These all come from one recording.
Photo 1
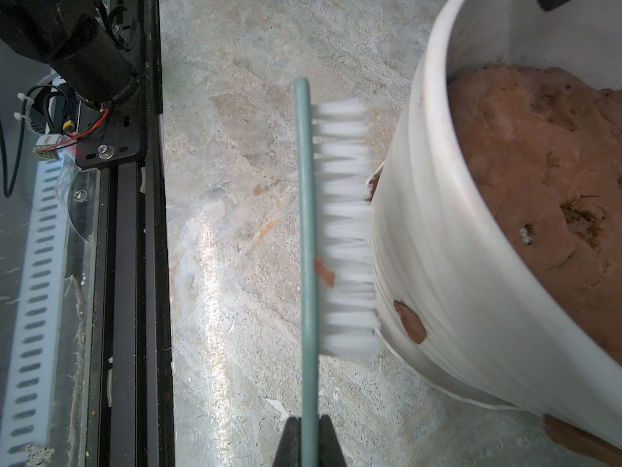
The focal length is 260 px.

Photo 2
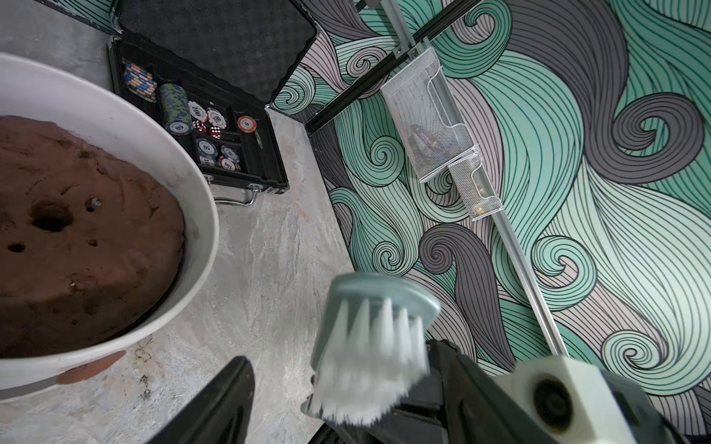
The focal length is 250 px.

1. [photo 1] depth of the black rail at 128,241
~24.6 centimetres
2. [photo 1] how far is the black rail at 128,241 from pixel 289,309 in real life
~16.7 centimetres
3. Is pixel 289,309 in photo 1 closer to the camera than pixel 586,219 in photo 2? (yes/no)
yes
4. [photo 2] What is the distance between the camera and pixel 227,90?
~53.1 centimetres
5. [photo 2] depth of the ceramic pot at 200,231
~25.8 centimetres
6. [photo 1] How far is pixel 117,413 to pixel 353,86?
~36.5 centimetres
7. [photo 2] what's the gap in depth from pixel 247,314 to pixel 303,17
~7.4 centimetres
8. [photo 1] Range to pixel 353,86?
~28.8 centimetres
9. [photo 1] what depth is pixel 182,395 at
~21.9 centimetres
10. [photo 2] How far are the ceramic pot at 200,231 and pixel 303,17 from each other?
~47.9 centimetres
